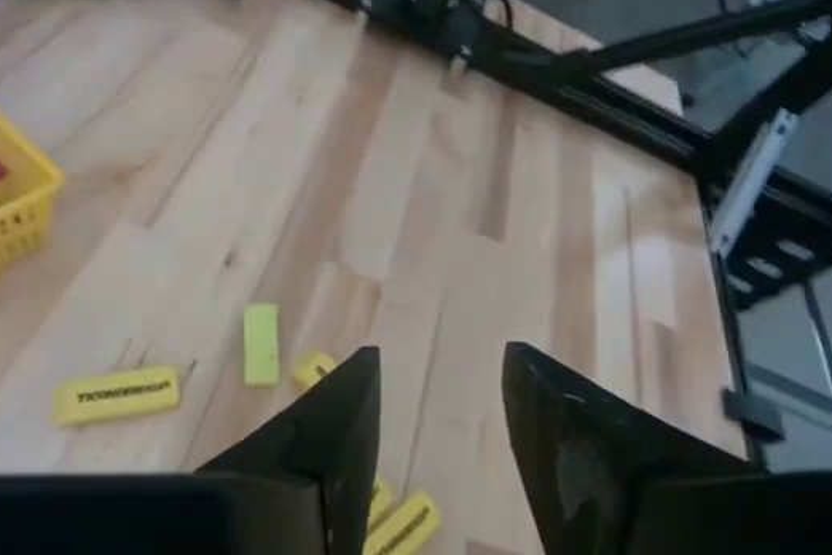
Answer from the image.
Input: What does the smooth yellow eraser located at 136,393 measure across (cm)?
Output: 2.4 cm.
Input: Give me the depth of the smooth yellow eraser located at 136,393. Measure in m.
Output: 0.274 m.
